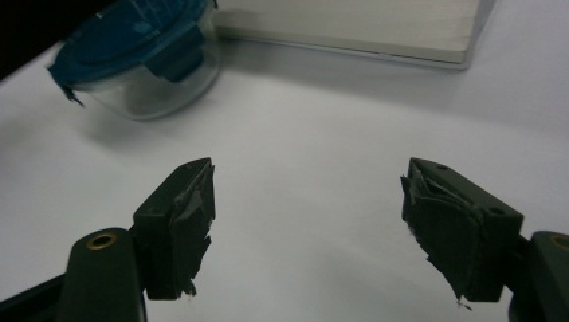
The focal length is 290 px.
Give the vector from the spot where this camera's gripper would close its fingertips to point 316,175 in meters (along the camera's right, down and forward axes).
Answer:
(0.012, 0.003, 0.079)

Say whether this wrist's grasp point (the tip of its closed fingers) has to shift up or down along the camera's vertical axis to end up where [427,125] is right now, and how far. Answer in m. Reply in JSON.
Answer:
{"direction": "up", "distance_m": 0.030}

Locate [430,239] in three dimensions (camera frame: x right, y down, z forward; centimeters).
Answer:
(4.3, 2.3, 8.5)

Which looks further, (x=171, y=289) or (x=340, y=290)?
(x=340, y=290)

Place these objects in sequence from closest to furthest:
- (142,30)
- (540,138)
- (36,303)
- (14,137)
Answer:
1. (36,303)
2. (540,138)
3. (142,30)
4. (14,137)

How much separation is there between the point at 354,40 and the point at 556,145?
5.90 inches

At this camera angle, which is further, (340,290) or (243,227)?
(243,227)

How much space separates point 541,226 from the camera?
0.461 ft

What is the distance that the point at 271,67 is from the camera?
272 millimetres

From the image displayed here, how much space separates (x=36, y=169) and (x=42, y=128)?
0.07m

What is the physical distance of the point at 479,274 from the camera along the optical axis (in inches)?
2.69

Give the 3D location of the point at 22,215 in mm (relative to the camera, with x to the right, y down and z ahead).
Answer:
(-219, 46, 242)

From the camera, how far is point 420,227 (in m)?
0.09

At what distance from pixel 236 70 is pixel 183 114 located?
6.8 centimetres

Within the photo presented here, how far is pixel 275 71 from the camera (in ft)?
0.88

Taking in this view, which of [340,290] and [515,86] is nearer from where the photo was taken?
[340,290]

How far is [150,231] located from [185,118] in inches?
8.27

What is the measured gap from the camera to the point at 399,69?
226 millimetres

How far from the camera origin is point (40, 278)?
7.89 inches

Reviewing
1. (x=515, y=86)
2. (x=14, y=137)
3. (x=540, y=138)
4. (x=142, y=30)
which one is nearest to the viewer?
(x=540, y=138)

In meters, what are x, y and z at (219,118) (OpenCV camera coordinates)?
(-0.055, -0.036, 0.250)

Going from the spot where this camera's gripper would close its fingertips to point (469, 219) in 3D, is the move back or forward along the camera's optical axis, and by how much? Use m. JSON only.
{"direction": "back", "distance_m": 0.044}

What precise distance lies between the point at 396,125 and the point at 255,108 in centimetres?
11.3

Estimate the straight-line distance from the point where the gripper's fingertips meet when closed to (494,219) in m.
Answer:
0.06

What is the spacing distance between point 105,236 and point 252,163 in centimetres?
14.6

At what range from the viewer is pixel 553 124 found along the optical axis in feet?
0.55

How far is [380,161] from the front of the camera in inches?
7.25
